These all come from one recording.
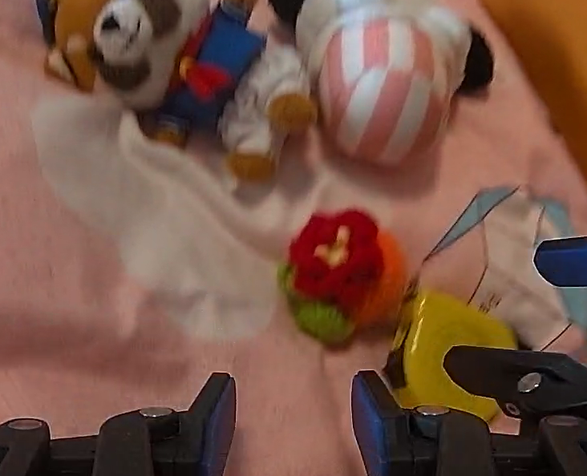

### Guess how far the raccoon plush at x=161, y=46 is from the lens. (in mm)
approximately 223 millimeters

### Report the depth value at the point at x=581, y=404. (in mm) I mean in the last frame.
approximately 125 millimeters

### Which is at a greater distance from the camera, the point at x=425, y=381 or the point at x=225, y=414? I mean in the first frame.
the point at x=425, y=381

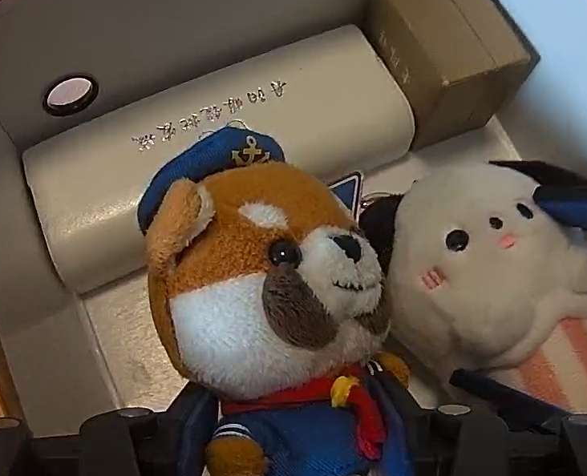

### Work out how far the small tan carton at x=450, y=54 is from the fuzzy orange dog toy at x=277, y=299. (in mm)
approximately 138 millimeters

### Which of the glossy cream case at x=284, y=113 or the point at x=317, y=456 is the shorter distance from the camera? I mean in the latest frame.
the point at x=317, y=456

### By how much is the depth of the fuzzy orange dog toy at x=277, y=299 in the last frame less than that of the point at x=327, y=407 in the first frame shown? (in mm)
72 millimeters

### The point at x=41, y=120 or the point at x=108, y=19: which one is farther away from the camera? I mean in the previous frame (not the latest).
the point at x=108, y=19

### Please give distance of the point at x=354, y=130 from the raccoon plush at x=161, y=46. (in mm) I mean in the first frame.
approximately 83 millimeters

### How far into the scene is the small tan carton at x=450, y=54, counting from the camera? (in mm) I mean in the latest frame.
approximately 220 millimeters

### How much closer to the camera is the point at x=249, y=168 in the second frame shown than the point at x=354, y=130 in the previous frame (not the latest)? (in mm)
80 millimeters

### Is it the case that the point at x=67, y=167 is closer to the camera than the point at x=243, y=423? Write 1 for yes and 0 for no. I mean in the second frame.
0

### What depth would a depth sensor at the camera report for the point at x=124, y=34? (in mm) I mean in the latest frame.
approximately 203 millimeters

